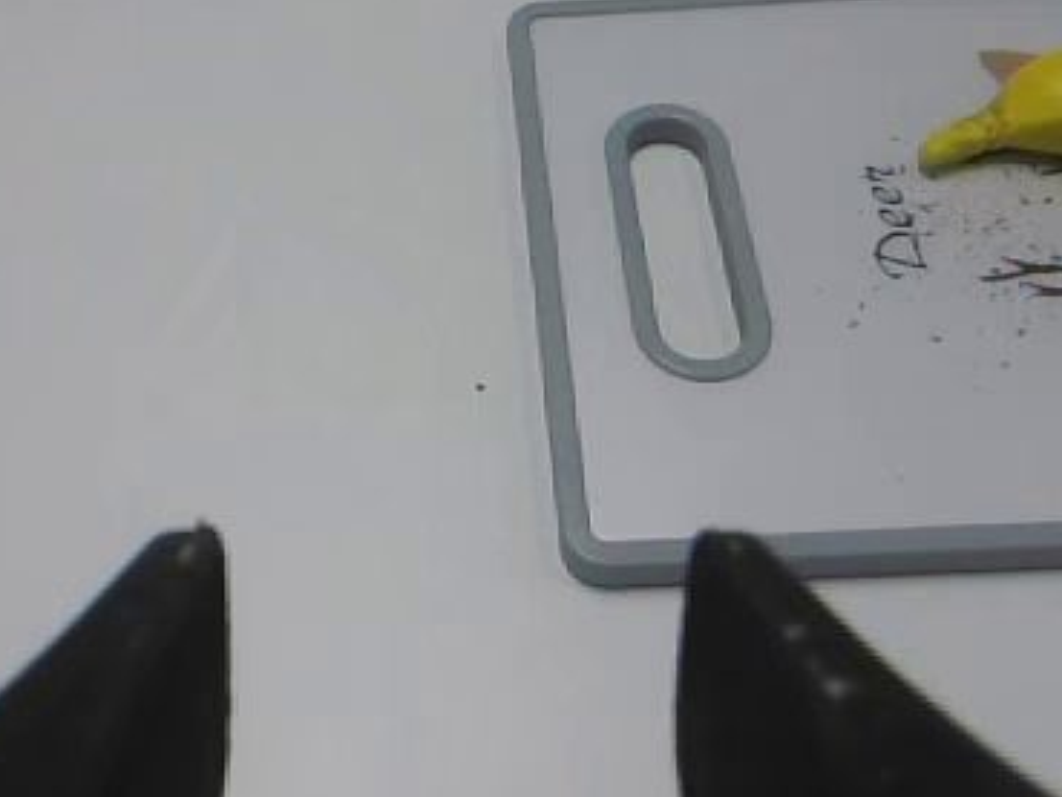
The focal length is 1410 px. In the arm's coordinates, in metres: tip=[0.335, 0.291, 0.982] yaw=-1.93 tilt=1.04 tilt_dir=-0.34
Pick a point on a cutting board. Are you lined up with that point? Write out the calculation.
Cutting board: at (853, 539)
Spot straight below the gripper: below the picture
Error right in the picture ≈ 0.101 m
Error up in the picture ≈ 0.127 m
Picture right, in the arm's axes = (cos(yaw), sin(yaw)) = (cos(-1.93), sin(-1.93)) = (-0.352, -0.936)
Picture up, in the arm's axes = (-sin(yaw), cos(yaw)) = (0.936, -0.352)
Move = error right × picture right + error up × picture up = 0.101 × (-0.352, -0.936) + 0.127 × (0.936, -0.352) = (0.083, -0.139) m
Goal = tip + move = (0.335, 0.291) + (0.083, -0.139) = (0.418, 0.152) m
Distance to move = √(0.083² + (-0.139)²) = 0.162 m
Lined up (within 0.02 m)? 0.162 ≥ 0.02, so no
